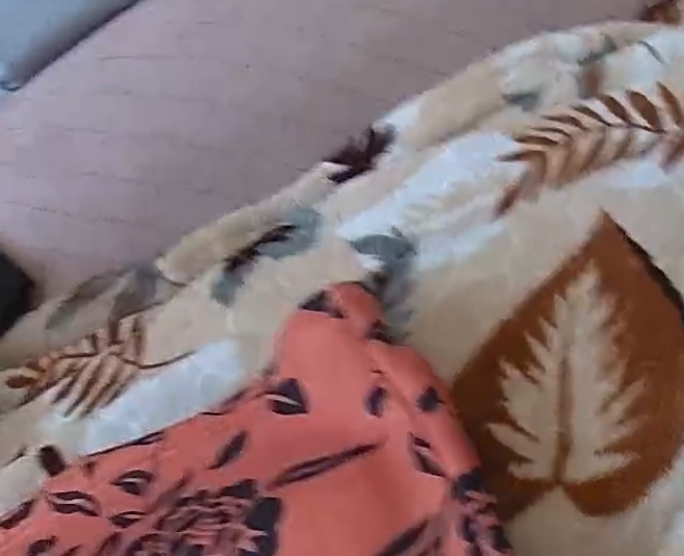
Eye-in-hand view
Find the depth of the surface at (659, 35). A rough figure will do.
43 cm
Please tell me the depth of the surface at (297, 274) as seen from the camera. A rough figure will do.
40 cm
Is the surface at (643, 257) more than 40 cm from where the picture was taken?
nope
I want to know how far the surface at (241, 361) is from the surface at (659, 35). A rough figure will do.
40 cm
